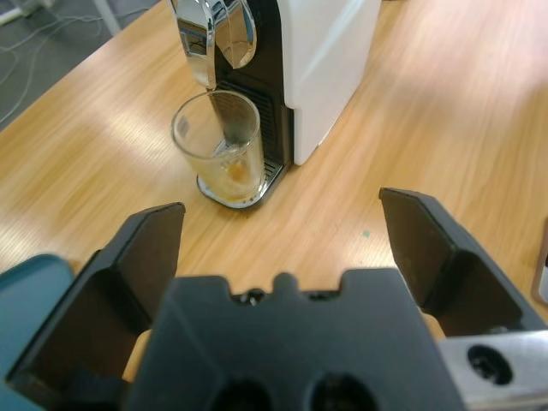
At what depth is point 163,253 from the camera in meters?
0.101

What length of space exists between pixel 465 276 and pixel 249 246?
223 millimetres

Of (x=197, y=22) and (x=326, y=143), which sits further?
(x=326, y=143)

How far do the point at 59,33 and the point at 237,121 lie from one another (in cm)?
240.4

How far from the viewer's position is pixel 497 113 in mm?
337

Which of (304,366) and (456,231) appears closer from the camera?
(304,366)

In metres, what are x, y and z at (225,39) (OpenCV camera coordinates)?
(-0.035, -0.116, 0.162)

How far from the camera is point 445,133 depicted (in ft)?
1.078

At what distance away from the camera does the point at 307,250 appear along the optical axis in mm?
275

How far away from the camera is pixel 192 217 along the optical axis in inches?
11.63

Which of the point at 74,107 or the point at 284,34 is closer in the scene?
the point at 284,34

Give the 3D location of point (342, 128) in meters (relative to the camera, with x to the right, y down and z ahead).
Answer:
(0.083, -0.125, 0.338)

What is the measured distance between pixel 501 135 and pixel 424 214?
13.75 inches

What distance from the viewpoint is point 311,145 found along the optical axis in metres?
0.301

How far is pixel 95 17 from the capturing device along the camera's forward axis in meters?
1.752

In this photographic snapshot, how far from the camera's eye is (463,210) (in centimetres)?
28.6

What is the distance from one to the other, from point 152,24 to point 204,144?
14.08 inches

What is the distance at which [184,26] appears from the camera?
158mm

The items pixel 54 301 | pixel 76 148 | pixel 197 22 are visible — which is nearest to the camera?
pixel 197 22

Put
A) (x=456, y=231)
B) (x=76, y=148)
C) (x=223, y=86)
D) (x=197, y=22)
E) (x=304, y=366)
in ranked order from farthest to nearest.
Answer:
(x=76, y=148) > (x=223, y=86) > (x=197, y=22) > (x=456, y=231) > (x=304, y=366)

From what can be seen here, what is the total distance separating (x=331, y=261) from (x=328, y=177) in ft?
0.341

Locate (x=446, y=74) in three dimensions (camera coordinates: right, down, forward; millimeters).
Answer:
(245, -216, 370)

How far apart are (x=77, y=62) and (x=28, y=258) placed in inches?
76.01
